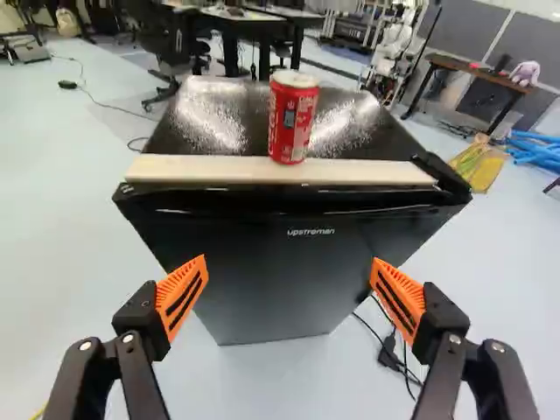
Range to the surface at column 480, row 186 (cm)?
Maybe 172.5 centimetres.
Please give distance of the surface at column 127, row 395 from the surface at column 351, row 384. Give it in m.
Approximately 0.966 metres.
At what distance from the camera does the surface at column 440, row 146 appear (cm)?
225.2 centimetres.
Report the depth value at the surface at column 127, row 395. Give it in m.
The depth is 0.081 metres.
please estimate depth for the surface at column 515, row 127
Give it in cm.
Depth: 243.9 centimetres.
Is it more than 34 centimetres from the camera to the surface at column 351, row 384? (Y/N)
Y.
